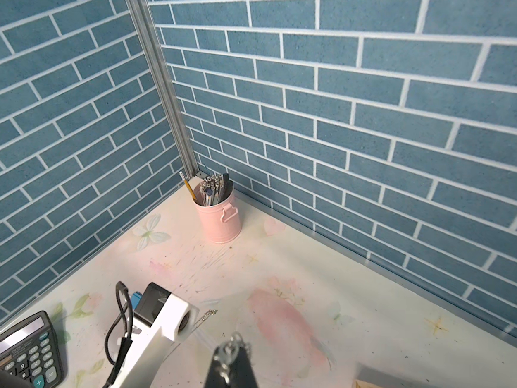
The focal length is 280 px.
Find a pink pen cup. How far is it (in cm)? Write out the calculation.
Pixel: (220, 221)
Endpoints: (202, 224), (238, 213)
Apparent span = sqrt((238 - 202)**2 + (224 - 213)**2) = 38 px
True span ~ 8.5 cm
Depth = focal length * true span / apparent span = 280 * 8.5 / 38 = 62.6 cm
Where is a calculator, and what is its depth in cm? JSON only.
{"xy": [25, 352], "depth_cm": 53.5}
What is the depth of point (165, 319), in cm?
22.8
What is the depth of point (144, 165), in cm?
79.6
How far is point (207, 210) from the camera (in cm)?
58.7
